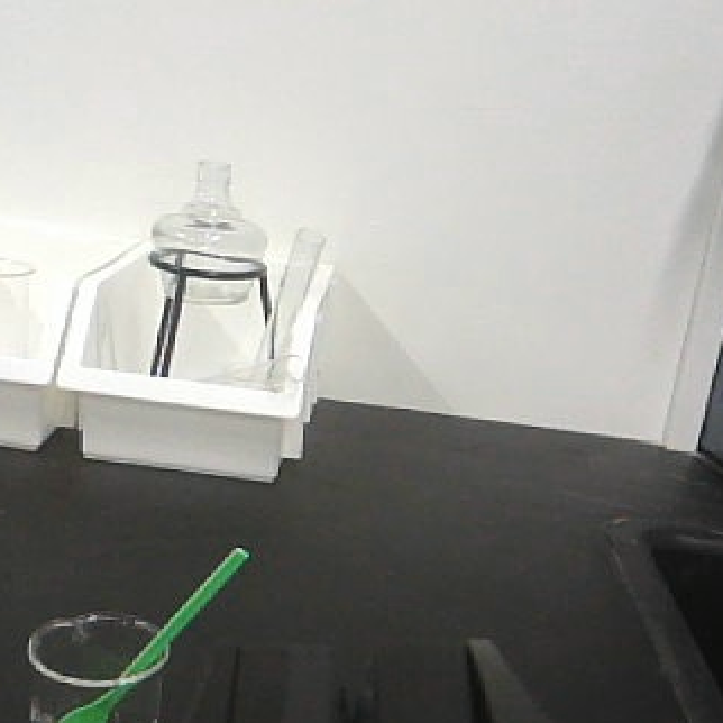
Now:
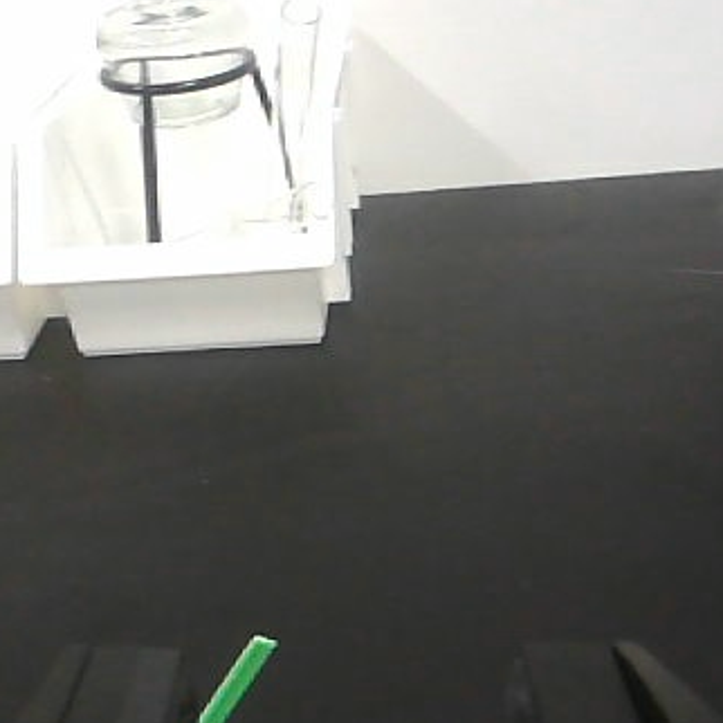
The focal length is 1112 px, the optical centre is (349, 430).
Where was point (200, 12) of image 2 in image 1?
[233, 228]
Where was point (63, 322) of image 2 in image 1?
[71, 431]
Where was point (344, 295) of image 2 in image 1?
[296, 453]
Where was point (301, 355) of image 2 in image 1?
[256, 488]
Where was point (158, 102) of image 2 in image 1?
[188, 280]
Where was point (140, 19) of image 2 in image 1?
[190, 222]
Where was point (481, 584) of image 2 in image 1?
[367, 643]
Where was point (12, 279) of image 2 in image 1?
[49, 380]
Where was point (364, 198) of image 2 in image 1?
[321, 400]
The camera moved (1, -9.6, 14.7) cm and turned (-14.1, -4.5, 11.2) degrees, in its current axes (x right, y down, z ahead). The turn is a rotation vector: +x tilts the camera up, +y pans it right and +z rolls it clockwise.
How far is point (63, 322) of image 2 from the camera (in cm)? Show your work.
Same point in image 1: (71, 431)
Lens distortion: small
With the camera's turn undone = (71, 431) rotated by (14.1, 4.5, -11.2) degrees = (135, 203)
Parallax in y = 203 - 322 = -119 px
Pixels from centre = 203 - 430 = -227 px
Depth = (focal length * move down - pixels from centre * move ahead) / parallax = (1112 * (-9.6) - (-227) * 14.7) / (-119) = (-10675.2 - (-3336.9)) / (-119) = -7338.3 / (-119) = 61.7 cm
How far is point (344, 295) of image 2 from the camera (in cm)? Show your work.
Same point in image 1: (296, 453)
Lens distortion: small
With the camera's turn undone = (296, 453) rotated by (14.1, 4.5, -11.2) degrees = (361, 178)
Parallax in y = 178 - 295 = -117 px
Pixels from centre = 178 - 430 = -252 px
Depth = (focal length * move down - pixels from centre * move ahead) / parallax = (1112 * (-9.6) - (-252) * 14.7) / (-117) = (-10675.2 - (-3704.4)) / (-117) = -6970.8 / (-117) = 59.6 cm
